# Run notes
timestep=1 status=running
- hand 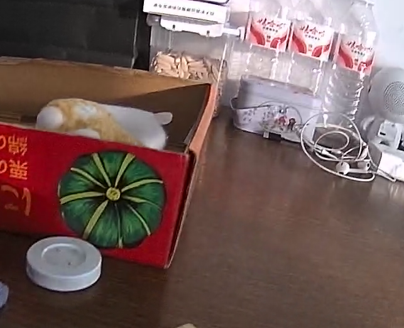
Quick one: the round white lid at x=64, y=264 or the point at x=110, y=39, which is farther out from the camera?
point at x=110, y=39
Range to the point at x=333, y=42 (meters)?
0.645
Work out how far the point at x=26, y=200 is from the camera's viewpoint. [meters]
0.253
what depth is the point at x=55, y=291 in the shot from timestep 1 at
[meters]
0.225
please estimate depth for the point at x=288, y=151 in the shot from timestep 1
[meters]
0.561
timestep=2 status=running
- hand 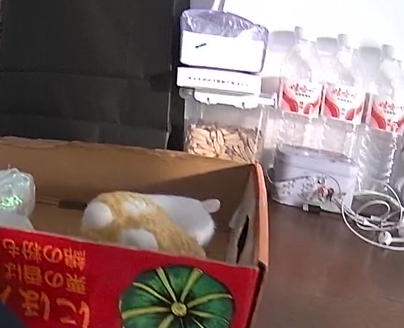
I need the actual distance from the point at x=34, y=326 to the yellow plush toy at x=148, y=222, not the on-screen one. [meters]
0.102
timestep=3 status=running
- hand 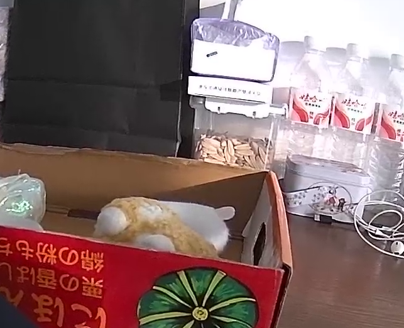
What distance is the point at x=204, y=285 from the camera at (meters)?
0.216
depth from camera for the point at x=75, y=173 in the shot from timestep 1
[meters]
0.245
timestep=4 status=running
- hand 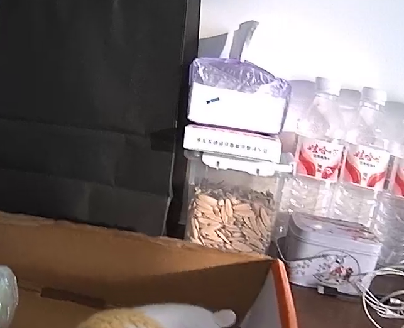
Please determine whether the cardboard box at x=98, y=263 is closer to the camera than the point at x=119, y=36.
yes
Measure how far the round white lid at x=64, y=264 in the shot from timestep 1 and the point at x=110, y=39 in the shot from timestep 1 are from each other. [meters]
0.437
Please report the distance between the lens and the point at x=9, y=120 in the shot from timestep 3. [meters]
0.641
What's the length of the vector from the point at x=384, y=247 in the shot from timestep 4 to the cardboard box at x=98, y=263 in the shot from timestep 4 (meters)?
0.386
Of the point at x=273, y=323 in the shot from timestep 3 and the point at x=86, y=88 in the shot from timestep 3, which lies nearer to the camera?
point at x=273, y=323 in the shot from timestep 3
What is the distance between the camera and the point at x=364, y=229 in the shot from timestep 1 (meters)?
0.393
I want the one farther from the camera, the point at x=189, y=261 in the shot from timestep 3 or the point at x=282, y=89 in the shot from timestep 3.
point at x=282, y=89 in the shot from timestep 3
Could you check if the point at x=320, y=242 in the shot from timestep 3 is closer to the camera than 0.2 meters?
no
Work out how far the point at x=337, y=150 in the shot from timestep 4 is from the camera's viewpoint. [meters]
0.568
